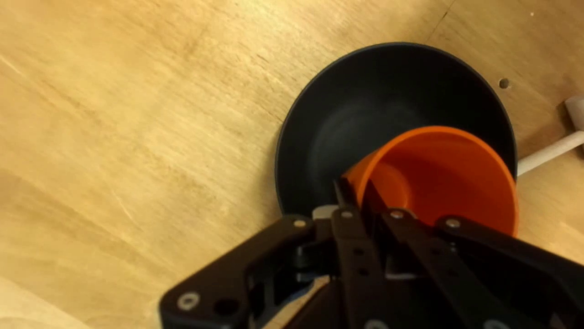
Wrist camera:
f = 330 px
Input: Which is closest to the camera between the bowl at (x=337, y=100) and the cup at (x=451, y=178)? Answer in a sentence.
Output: Of the cup at (x=451, y=178) and the bowl at (x=337, y=100), the one nearer the lens is the cup.
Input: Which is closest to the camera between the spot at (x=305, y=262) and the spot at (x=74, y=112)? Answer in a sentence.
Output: Of the spot at (x=74, y=112) and the spot at (x=305, y=262), the one nearer the lens is the spot at (x=305, y=262).
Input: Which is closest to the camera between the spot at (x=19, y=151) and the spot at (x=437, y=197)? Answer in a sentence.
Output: Of the spot at (x=437, y=197) and the spot at (x=19, y=151), the one nearer the lens is the spot at (x=437, y=197).
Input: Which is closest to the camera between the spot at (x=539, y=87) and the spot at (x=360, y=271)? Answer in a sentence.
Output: Of the spot at (x=360, y=271) and the spot at (x=539, y=87), the one nearer the lens is the spot at (x=360, y=271).
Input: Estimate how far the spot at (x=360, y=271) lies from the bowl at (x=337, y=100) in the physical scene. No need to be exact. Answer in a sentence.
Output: The bowl at (x=337, y=100) and the spot at (x=360, y=271) sit about 19 cm from each other.
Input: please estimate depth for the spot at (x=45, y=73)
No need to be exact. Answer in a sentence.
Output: From the lens, the spot at (x=45, y=73) is about 27 cm away.
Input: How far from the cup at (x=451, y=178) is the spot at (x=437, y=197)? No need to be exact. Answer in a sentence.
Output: The Euclidean distance from the spot at (x=437, y=197) to the cup at (x=451, y=178) measures 2 cm.
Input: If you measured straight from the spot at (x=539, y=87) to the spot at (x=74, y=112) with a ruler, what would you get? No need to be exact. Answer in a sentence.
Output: A string stretched from the spot at (x=539, y=87) to the spot at (x=74, y=112) would measure 40 cm.
